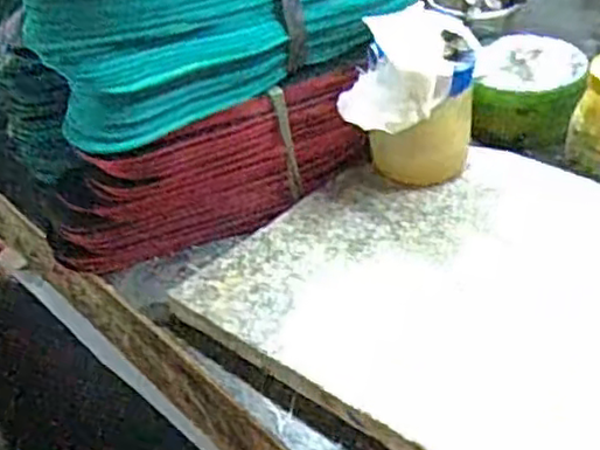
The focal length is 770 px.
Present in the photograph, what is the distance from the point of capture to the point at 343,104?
524 millimetres

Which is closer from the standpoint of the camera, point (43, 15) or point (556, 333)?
point (556, 333)

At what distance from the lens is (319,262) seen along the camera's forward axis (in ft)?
1.69

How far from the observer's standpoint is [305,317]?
473 mm

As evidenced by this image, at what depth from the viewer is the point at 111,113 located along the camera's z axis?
0.53 metres

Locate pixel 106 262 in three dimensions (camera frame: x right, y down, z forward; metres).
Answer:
(-0.138, 0.028, 0.568)

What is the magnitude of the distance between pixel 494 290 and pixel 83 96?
0.955ft

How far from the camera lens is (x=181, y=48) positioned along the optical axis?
1.739 ft

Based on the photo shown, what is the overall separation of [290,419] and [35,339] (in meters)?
0.43

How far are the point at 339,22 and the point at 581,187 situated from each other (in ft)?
0.69

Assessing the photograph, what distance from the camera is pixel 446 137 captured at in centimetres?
56.2

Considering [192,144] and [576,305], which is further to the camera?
[192,144]

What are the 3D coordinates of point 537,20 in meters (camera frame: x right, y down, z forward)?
(0.253, -0.215, 0.831)

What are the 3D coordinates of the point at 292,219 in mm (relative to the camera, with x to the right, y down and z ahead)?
(-5, -3, 559)

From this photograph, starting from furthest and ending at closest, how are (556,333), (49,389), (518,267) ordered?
(49,389), (518,267), (556,333)

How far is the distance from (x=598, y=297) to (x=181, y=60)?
1.018ft

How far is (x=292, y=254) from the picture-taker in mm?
524

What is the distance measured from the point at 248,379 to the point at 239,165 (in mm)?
171

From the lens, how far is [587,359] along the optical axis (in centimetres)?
43.3

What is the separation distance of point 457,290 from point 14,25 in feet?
1.16

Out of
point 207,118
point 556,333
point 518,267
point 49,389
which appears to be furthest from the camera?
point 49,389

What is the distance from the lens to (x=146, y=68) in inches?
20.63

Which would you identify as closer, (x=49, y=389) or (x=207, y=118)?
(x=207, y=118)
